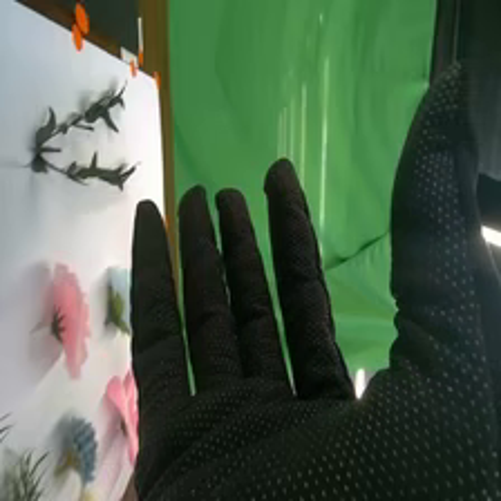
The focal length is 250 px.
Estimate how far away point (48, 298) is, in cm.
20.1
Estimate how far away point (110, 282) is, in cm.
28.6
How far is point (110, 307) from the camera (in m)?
0.286
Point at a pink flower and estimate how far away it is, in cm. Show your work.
Position in the image: (70, 312)
Opposite edges: (52, 320), (88, 320)
Size in pixels = 88 - 52 = 36 px
Actual size ~ 2.7 cm
Distance from the camera = focal length * actual size / size in pixels = 250 * 2.7 / 36 = 18.8 cm
